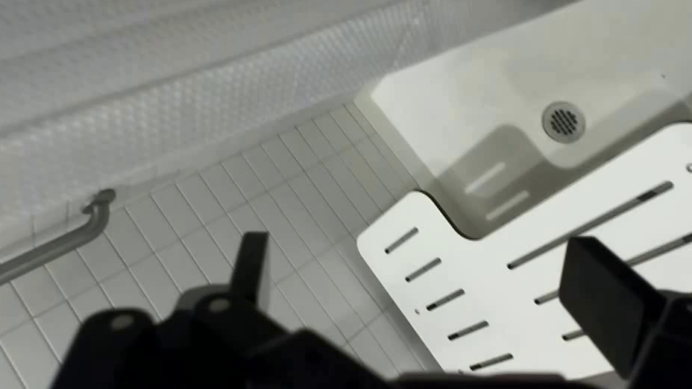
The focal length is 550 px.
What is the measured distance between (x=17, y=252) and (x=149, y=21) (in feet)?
3.26

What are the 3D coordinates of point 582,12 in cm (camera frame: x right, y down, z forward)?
(57.4, -44.5, 136.8)

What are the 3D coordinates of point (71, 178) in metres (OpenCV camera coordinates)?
(-0.208, -0.012, 0.405)

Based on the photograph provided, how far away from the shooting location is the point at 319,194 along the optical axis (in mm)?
1796

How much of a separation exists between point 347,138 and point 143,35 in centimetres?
159.0

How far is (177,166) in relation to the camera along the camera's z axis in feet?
4.79

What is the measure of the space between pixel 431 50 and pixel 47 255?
3.187 ft

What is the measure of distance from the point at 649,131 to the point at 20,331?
154.7cm

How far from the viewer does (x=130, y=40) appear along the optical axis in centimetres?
40.1

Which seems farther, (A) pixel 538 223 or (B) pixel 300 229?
(B) pixel 300 229

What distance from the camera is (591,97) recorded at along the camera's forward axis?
1.45 metres

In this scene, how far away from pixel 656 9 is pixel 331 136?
1.04m

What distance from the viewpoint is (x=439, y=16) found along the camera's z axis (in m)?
0.58

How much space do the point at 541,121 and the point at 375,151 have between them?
2.079 ft

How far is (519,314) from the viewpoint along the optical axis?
1.21m

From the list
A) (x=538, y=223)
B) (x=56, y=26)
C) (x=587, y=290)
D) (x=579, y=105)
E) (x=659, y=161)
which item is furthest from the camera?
(x=579, y=105)

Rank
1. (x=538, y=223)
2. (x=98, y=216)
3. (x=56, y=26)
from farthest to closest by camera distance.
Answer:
(x=98, y=216) > (x=538, y=223) > (x=56, y=26)

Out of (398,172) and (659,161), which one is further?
(398,172)

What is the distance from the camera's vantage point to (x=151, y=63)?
40.6 cm

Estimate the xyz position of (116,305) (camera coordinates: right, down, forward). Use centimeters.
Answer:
(-55.8, 27.2, 130.2)

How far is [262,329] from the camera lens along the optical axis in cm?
10.5

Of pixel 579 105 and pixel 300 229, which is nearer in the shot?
pixel 579 105

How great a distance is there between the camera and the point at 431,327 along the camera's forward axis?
4.730 feet
